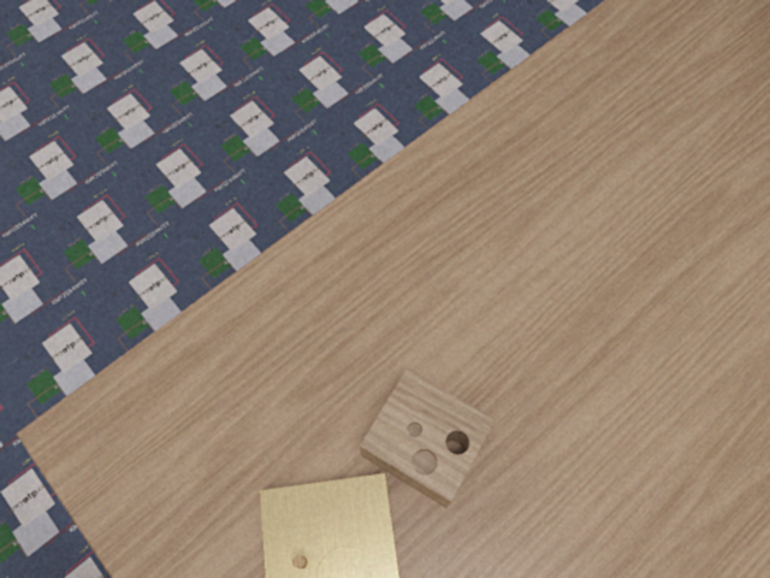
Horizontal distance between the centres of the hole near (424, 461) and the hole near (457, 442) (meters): 0.035
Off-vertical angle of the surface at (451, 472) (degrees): 90
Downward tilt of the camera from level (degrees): 67
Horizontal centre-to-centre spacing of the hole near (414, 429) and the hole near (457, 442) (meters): 0.040
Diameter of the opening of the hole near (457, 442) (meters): 0.022
